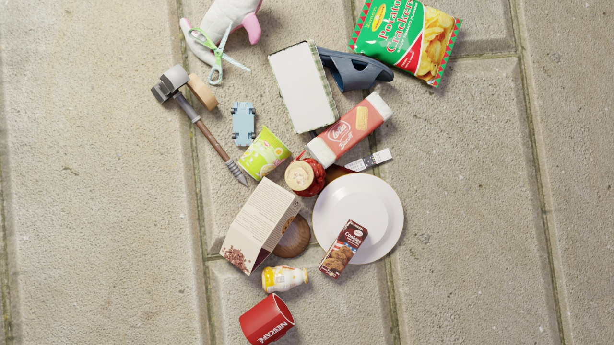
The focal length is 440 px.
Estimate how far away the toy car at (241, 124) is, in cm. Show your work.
Opposite edges: (243, 102), (243, 146)
Actual size parallel to the image plane ≈ 10.9 cm
Size in the image = 146 - 102 = 44 px
Distance from the camera = focal length · actual size / size in the image = 440 · 10.9 / 44 = 109.0 cm
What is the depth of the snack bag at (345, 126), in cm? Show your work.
Opposite edges: (314, 158), (384, 101)
Actual size parallel to the image plane ≈ 22.4 cm
Size in the image = √((384 - 314)² + (158 - 101)²) = 90 px
Distance from the camera = focal length · actual size / size in the image = 440 · 22.4 / 90 = 109.5 cm
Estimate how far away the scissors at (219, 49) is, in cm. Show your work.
Opposite edges: (197, 27), (219, 84)
Actual size parallel to the image plane ≈ 14.3 cm
Size in the image = √((219 - 197)² + (84 - 27)²) = 61 px
Distance from the camera = focal length · actual size / size in the image = 440 · 14.3 / 61 = 103.1 cm
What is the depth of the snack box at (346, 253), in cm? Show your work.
Opposite edges: (359, 224), (326, 274)
Actual size parallel to the image plane ≈ 14.3 cm
Size in the image = √((359 - 326)² + (274 - 224)²) = 60 px
Distance from the camera = focal length · actual size / size in the image = 440 · 14.3 / 60 = 104.9 cm
